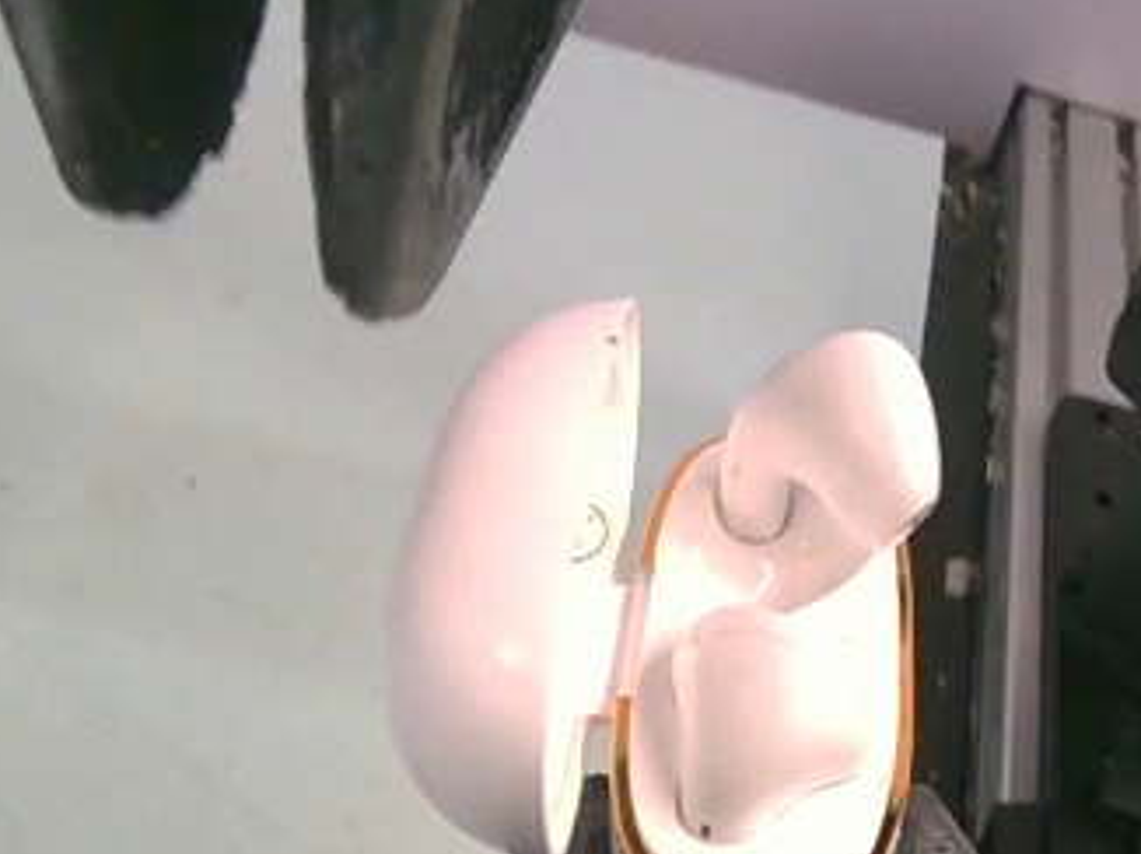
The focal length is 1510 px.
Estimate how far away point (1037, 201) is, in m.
0.58
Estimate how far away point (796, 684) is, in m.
0.11
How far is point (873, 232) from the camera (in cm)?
54.6
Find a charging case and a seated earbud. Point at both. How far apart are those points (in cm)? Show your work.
Charging case: pixel (551, 610), depth ≈ 10.2 cm
Seated earbud: pixel (778, 733), depth ≈ 11.0 cm
Gap across the image ≈ 1.8 cm
Depth gap = 11.0 − 10.2 = 0.8 cm
Total distance = √(gap across the image² + depth gap²) = √(1.8² + 0.8²) = 2.0 cm
